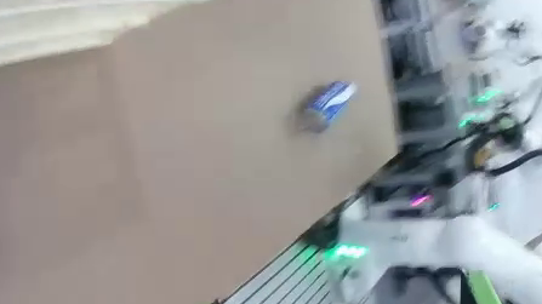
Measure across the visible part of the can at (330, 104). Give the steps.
Real span ≈ 5.1 cm
Endpoints: (318, 93), (339, 113)
Span in the image = sqrt((339 - 318)^2 + (113 - 93)^2) = 29 px
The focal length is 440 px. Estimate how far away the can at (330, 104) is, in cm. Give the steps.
Distance from the camera = focal length * real span / span in the image = 440 * 5.1 / 29 = 77.4 cm
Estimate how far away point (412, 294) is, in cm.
369.5
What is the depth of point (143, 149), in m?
0.47
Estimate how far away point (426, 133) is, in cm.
279.7
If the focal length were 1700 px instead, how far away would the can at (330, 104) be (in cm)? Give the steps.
Distance from the camera = focal length * real span / span in the image = 1700 * 5.1 / 29 = 299.0 cm
